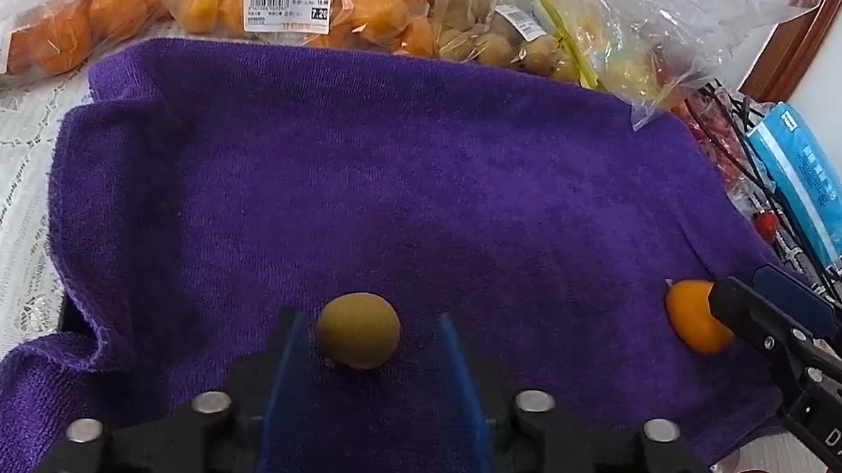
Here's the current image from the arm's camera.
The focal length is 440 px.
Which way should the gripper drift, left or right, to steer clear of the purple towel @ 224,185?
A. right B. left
A.
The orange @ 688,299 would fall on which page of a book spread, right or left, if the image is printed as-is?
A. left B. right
B.
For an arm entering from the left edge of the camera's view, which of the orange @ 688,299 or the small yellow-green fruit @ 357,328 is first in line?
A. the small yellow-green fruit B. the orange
A.
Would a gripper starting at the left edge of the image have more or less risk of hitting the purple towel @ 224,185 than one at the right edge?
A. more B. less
A.
